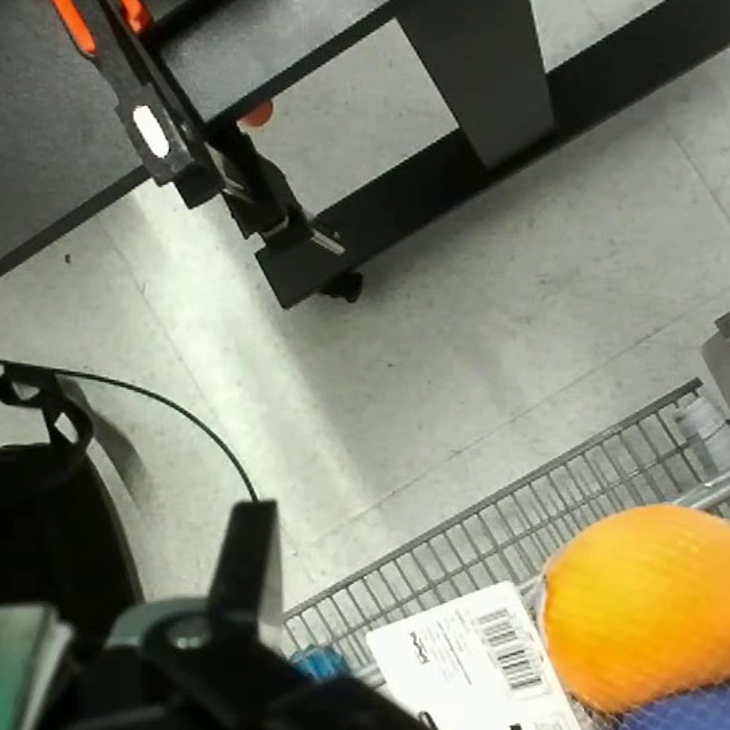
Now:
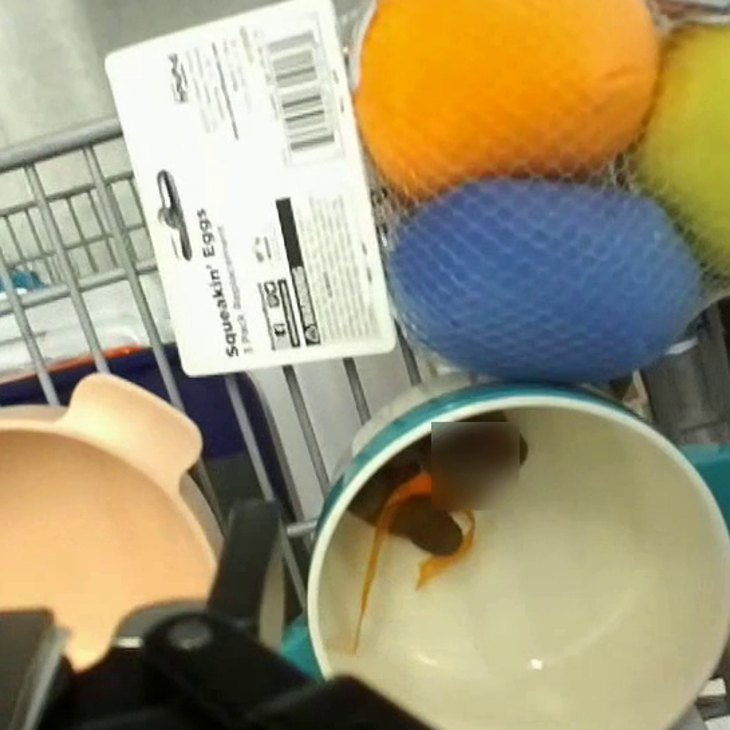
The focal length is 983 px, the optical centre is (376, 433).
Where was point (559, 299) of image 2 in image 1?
out of view
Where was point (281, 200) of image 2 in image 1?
[514, 725]
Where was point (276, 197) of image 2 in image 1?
[509, 724]
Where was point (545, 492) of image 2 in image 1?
out of view
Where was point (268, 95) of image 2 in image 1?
[486, 652]
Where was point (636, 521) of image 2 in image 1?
out of view
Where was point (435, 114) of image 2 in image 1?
[611, 664]
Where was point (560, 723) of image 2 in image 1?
out of view
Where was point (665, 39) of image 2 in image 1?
out of view
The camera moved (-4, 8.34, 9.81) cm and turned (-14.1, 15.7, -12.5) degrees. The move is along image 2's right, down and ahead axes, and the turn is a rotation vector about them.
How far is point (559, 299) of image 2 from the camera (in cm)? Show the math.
Match in image 1: out of view, so can't triangulate
Depth by eye ≈ 26.1 cm
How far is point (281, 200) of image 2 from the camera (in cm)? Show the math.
Match in image 1: (514, 725)
Lens distortion: small
Corrected for the turn = (514, 725) rotated by (14.1, -15.7, 12.5) degrees = (205, 469)
Parallax in y = 469 − 200 = 269 px
Pixels from centre = 469 − 433 = 36 px
Depth = (focal length × move down − pixels from centre × move ahead) ÷ parallax = (983 × 8.34 − 36 × 9.81) ÷ 269 = (8198.22 − 353.16) ÷ 269 = 7845.06 ÷ 269 = 29.2 cm
